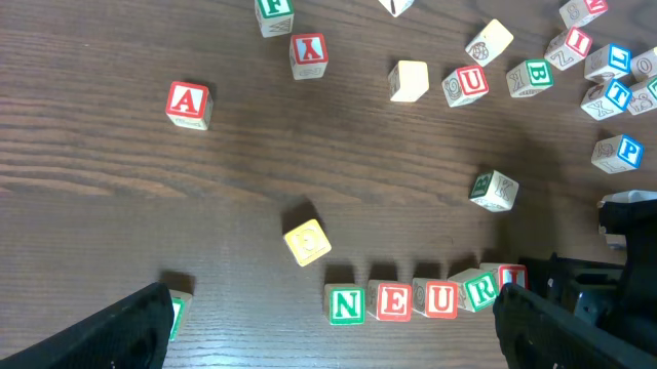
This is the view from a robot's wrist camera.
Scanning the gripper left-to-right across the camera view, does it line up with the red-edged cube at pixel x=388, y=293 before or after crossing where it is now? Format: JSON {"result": "after"}
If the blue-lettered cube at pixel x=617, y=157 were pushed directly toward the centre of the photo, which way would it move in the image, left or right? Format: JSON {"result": "left"}
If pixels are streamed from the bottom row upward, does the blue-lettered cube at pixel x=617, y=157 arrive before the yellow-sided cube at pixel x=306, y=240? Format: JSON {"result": "no"}
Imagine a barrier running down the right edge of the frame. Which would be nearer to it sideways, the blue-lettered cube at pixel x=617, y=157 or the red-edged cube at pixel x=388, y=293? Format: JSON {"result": "the blue-lettered cube"}
